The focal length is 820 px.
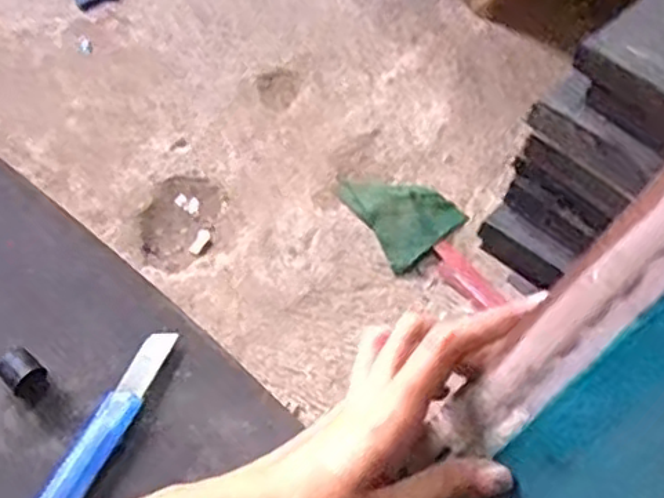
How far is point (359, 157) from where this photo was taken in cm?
66.5

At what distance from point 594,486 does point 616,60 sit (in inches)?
5.78

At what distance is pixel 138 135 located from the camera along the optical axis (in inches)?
26.55

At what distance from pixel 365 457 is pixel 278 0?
21.40 inches

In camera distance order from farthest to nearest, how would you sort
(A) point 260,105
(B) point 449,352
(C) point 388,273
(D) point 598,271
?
(A) point 260,105 > (C) point 388,273 > (B) point 449,352 > (D) point 598,271

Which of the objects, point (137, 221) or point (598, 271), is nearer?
point (598, 271)

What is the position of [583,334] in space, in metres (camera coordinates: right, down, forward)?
(0.083, 0.029, 0.283)

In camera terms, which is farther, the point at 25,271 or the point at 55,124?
the point at 55,124

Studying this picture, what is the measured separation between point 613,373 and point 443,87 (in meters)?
0.47

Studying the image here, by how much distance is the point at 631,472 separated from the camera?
28.7 cm

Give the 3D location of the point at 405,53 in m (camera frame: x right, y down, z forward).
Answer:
(0.061, -0.168, 0.733)

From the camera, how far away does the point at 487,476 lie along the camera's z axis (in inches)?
12.38

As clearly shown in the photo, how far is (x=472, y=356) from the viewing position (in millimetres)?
314

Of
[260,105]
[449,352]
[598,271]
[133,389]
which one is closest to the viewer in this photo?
[598,271]

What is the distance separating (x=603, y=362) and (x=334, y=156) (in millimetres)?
412

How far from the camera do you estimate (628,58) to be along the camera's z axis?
0.955 ft

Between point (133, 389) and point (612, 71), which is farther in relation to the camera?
point (133, 389)

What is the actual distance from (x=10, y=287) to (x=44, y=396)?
0.08 m

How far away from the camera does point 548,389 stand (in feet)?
0.97

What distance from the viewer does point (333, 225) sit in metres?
0.63

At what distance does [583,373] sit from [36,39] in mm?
604

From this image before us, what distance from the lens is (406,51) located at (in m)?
0.73

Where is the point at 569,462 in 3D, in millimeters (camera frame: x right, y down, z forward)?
(84, 77, 299)
